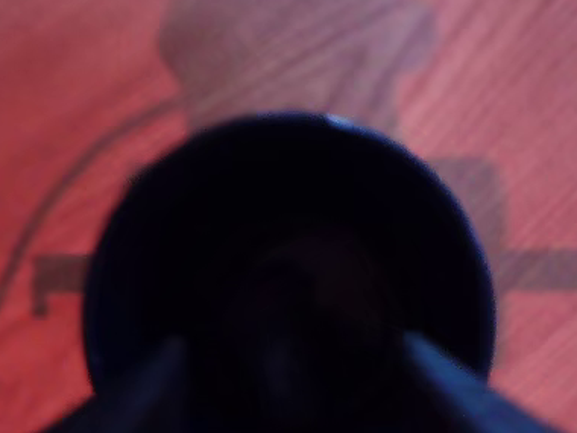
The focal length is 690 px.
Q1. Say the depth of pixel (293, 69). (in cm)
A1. 25.1

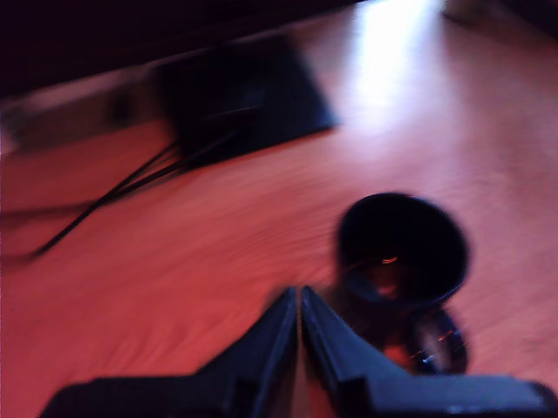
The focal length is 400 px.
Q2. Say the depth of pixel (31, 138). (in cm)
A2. 48.3

